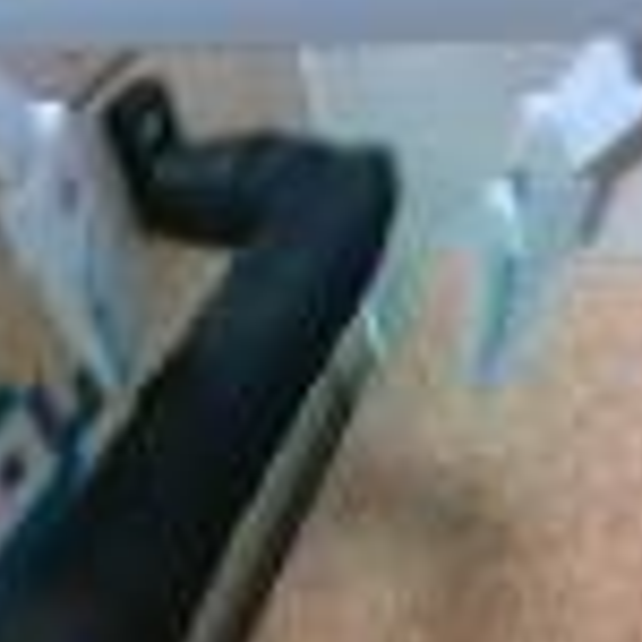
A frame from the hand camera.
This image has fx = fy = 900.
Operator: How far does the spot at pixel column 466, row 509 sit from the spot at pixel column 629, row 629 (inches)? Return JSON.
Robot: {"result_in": 2.8}
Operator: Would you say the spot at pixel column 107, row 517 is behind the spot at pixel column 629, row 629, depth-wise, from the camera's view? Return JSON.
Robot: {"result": false}
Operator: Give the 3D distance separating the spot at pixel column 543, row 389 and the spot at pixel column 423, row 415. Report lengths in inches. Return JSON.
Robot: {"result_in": 2.0}
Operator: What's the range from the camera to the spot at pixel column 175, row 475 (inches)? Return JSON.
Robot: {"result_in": 6.7}
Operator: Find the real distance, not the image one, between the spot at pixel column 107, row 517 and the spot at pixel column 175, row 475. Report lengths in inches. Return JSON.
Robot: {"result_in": 0.6}
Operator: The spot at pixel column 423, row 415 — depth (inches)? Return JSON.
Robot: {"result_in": 14.7}
